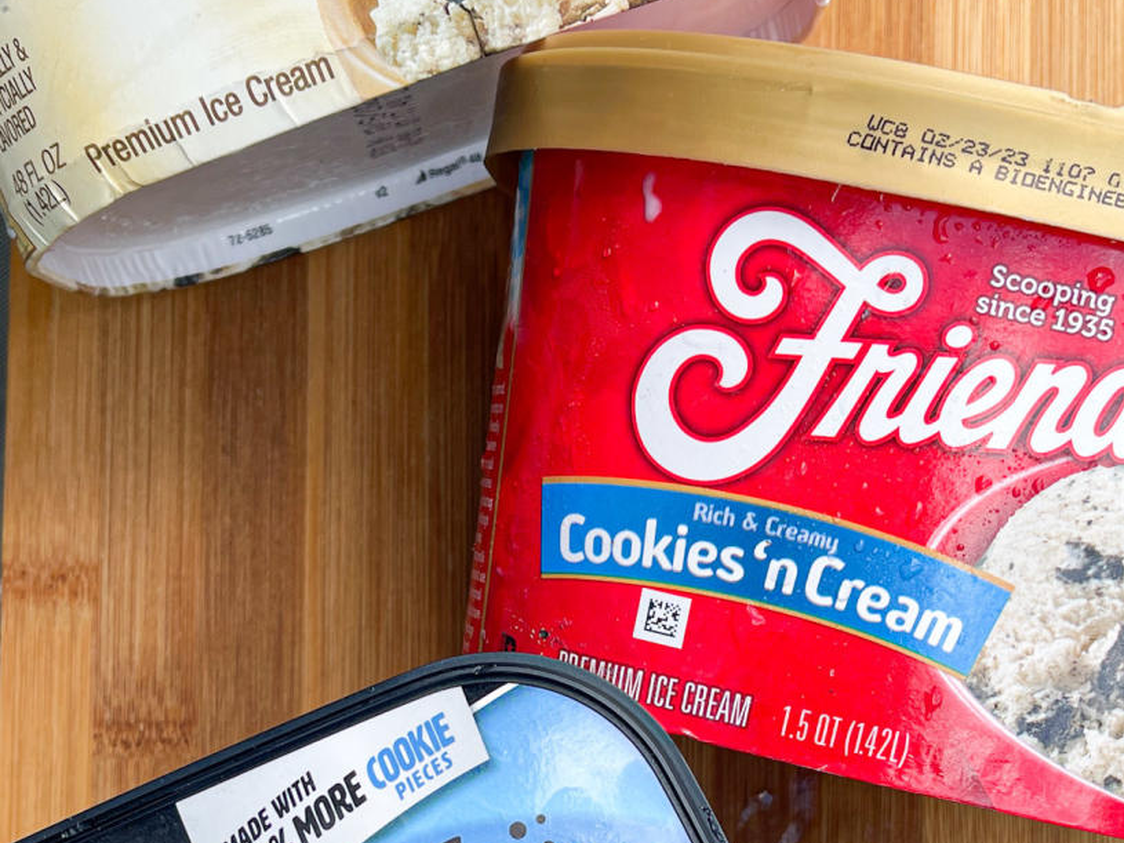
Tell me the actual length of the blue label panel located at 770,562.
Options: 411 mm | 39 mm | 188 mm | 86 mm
86 mm
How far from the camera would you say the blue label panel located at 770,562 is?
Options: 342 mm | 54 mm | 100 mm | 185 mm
342 mm
